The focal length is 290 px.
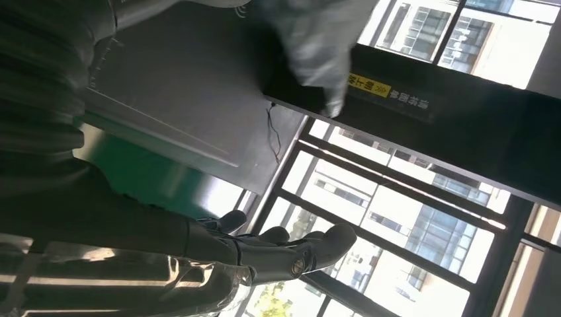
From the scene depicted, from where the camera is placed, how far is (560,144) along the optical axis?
0.366m

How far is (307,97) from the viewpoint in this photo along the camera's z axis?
1.599 ft

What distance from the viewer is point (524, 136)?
0.380 metres

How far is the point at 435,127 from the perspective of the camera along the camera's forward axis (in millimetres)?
417

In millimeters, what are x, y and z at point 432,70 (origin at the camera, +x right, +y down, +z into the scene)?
(236, -142, 435)

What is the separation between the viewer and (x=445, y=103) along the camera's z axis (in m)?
0.420

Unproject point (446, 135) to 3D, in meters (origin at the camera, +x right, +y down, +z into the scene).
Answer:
(0.243, -0.040, 0.411)

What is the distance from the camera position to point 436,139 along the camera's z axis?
414 mm

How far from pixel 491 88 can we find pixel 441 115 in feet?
0.251

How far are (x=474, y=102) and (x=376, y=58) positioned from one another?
15.9 centimetres

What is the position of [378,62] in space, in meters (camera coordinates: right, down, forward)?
(0.161, -0.163, 0.463)

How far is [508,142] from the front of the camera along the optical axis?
0.385m

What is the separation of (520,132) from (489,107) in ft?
0.167

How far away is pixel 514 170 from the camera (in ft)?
1.237

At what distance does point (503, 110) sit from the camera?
39.5 centimetres

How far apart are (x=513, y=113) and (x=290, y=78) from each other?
1.096 ft
